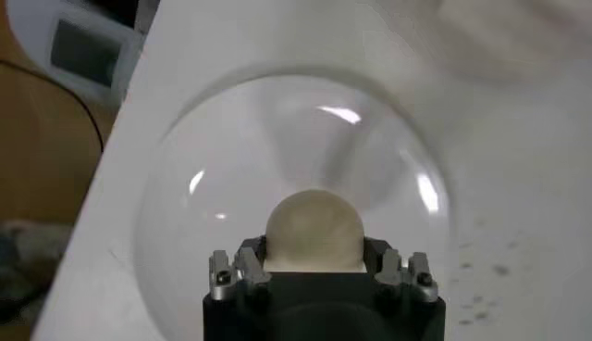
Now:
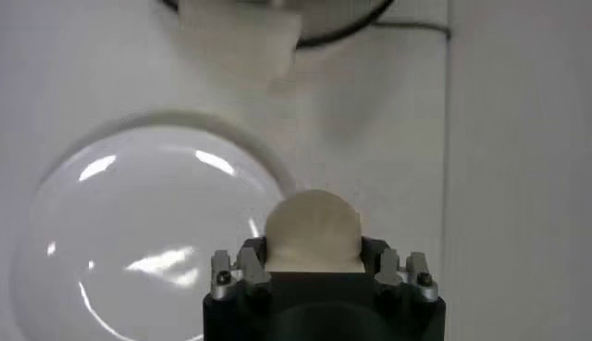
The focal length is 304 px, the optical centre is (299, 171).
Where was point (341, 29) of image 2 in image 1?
out of view
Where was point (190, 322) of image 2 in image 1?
hidden
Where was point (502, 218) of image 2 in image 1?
out of view
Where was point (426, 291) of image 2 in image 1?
on the gripper
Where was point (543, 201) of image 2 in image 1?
out of view
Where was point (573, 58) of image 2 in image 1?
out of view
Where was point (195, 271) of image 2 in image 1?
hidden
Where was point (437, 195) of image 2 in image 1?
out of view
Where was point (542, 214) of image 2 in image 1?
out of view
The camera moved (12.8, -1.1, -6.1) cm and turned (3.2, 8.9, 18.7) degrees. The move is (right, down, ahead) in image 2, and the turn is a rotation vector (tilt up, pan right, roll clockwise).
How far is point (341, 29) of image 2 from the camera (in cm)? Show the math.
Match in image 1: out of view, so can't triangulate
Depth by eye ≈ 26.9 cm
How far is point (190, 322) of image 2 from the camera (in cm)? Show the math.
Match in image 1: hidden, so can't triangulate
Depth by eye ≈ 37.3 cm
